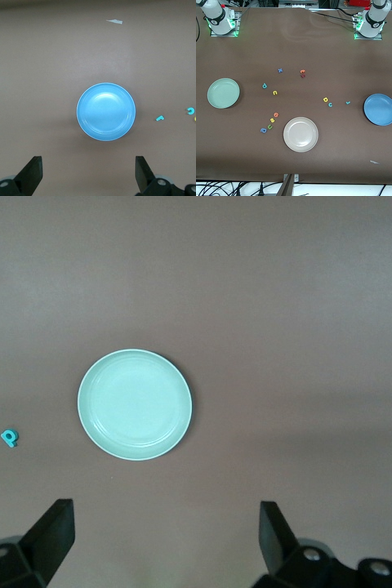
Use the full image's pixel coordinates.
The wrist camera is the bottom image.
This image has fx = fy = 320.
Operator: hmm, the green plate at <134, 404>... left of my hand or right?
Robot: left
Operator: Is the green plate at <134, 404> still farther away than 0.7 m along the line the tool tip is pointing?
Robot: nope
